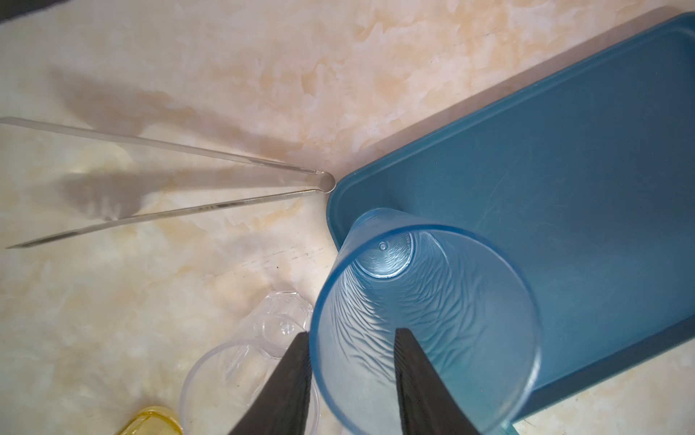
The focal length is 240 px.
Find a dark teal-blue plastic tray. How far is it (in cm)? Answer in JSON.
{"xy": [563, 171], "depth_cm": 22.2}
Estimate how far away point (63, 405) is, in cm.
23.0
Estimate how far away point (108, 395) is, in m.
0.230
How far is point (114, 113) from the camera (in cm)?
20.5
